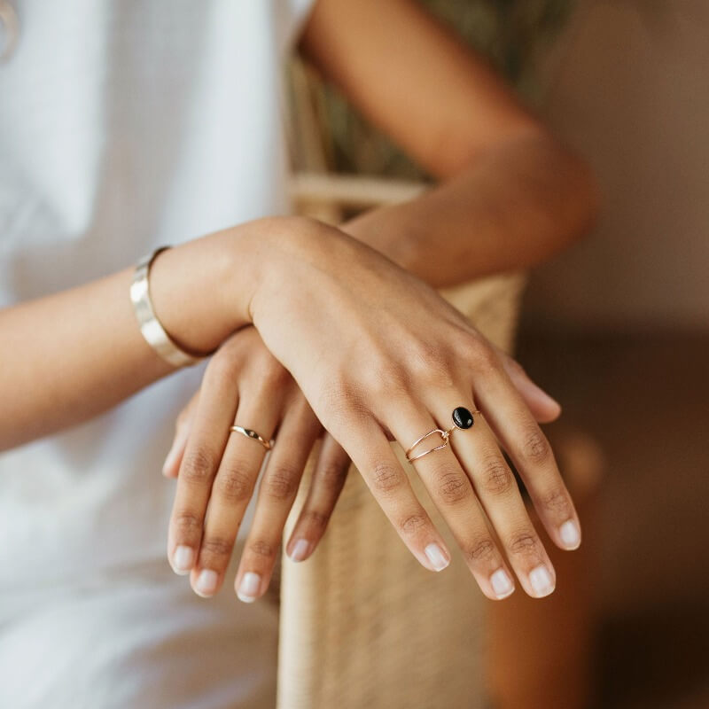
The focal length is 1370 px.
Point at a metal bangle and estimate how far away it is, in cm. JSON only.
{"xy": [151, 318], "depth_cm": 58.2}
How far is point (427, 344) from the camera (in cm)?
54.0
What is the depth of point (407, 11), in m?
0.756
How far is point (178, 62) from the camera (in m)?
0.714
